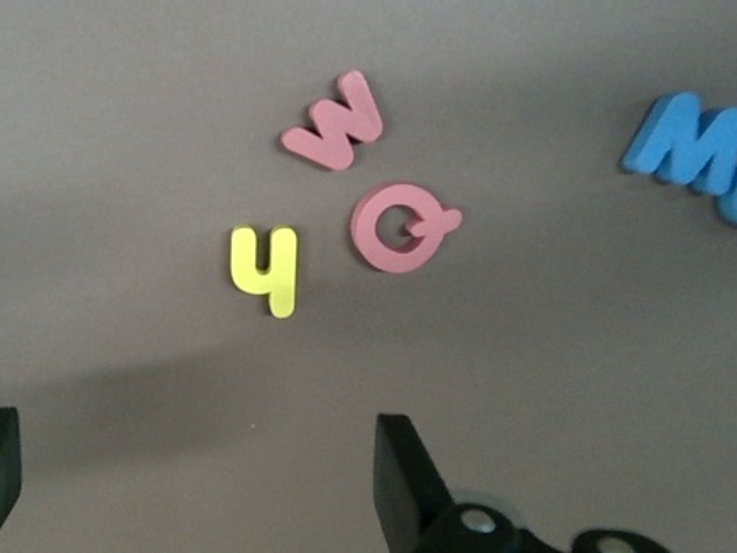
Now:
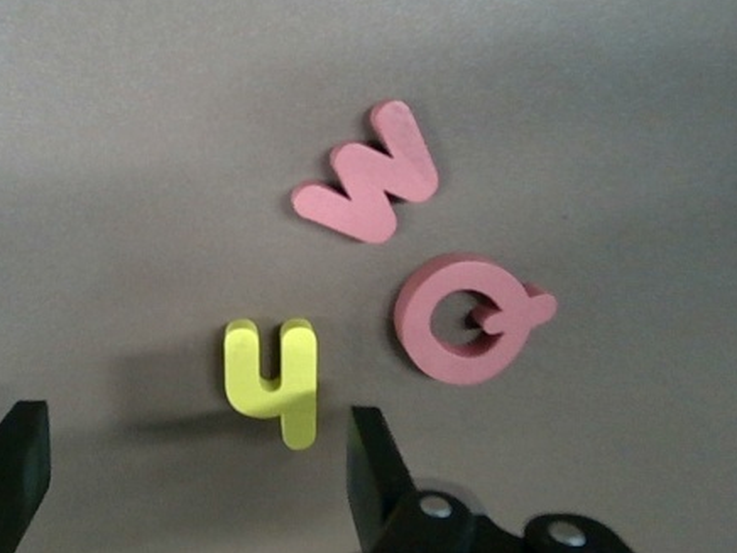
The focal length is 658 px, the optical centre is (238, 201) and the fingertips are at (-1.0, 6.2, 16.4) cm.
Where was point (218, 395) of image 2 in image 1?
[226, 277]
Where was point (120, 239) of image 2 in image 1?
[160, 165]
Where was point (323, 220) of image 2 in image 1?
[304, 153]
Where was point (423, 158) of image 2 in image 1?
[373, 111]
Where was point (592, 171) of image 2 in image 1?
[488, 126]
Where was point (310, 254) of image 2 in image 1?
[294, 178]
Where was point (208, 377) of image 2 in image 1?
[219, 265]
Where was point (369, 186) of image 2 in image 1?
[335, 130]
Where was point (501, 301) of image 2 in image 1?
[424, 214]
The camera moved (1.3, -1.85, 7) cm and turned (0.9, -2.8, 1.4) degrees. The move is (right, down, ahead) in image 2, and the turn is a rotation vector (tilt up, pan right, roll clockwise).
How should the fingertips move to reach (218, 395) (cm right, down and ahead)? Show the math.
Match in image 1: (226, 277)
Lens distortion: small
With the camera's turn undone = (226, 277) rotated by (-0.9, 2.8, -1.4) degrees = (260, 287)
Shift in y = 287 - 395 = -108 px
Pixels from centre = 287 - 201 = 86 px
Depth = (focal length * move down - pixels from centre * move ahead) / shift = (658 * (-1.85) - 86 * 7) / (-108) = (-1217.3 - 602) / (-108) = -1819.3 / (-108) = 16.8 cm
Right of the camera = (x - centre x) * depth / focal length = (218 - 238) * 16.8 / 658 = -0.5 cm
Down from the camera = (y - centre y) * depth / focal length = (395 - 201) * 16.8 / 658 = 5.0 cm
Offset = (right, down, depth) - fingertips = (-0.5, 5.0, 16.8) - (-1.0, 6.2, 16.4) = (0.5, -1.2, 0.4) cm
Would closing now pinch that exact spot? maybe
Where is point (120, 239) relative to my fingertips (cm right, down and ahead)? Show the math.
Match in image 1: (160, 165)
Lens distortion: small
With the camera's turn undone = (160, 165) rotated by (-0.9, 2.8, -1.4) degrees = (192, 177)
Shift in x = 192 - 120 = 72 px
Pixels from centre = 192 - 238 = -46 px
Depth = (focal length * move right - pixels from centre * move ahead) / shift = (658 * 1.3 - (-46) * 7) / 72 = (855.4 - (-322)) / 72 = 1177.4 / 72 = 16.4 cm
Right of the camera = (x - centre x) * depth / focal length = (120 - 238) * 16.4 / 658 = -2.9 cm
Down from the camera = (y - centre y) * depth / focal length = (239 - 201) * 16.4 / 658 = 0.9 cm
Offset = (right, down, depth) - fingertips = (-2.9, 0.9, 16.4) - (-1.0, 6.2, 16.4) = (-1.9, -5.3, 0.0) cm
Would closing now pinch that exact spot? no
